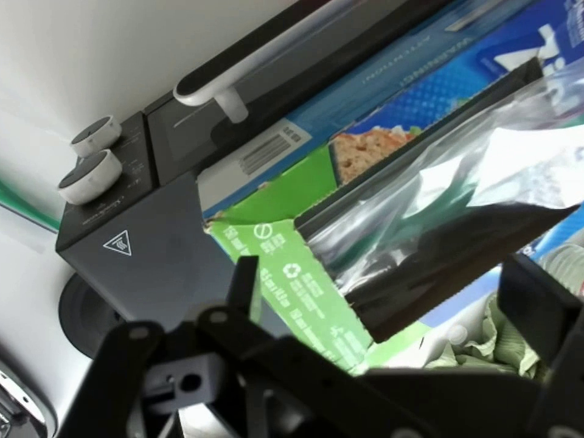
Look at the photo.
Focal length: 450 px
**I'm trying to figure out if the surface at x=55, y=399 or the surface at x=510, y=224 is closer to the camera. Which?**
The surface at x=510, y=224

**Check which of the bag at x=547, y=160 and the surface at x=44, y=75 is farther from the camera.**
The surface at x=44, y=75

**The surface at x=103, y=69 is further than the surface at x=326, y=212 by how much?**
18.8cm

**Please verify whether the lens is less than 6cm from the surface at x=282, y=389.**
No

**Can you measure the bag at x=547, y=160 to the surface at x=510, y=224?**
4.1cm

**Tell me the distance between the camera and the surface at x=85, y=270.**
26.6cm

